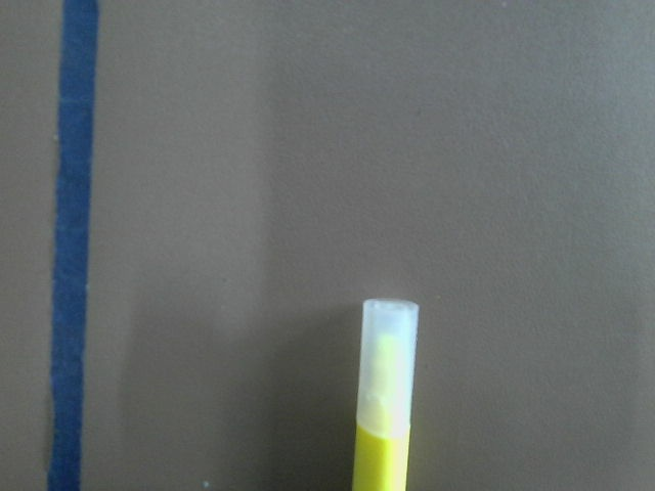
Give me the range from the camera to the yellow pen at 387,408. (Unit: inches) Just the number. 5.2
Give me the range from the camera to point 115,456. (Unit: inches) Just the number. 5.7
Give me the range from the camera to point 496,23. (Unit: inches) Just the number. 5.3
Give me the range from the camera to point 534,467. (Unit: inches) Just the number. 5.8
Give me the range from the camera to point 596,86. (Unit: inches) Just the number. 5.4
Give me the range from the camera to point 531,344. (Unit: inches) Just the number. 5.7
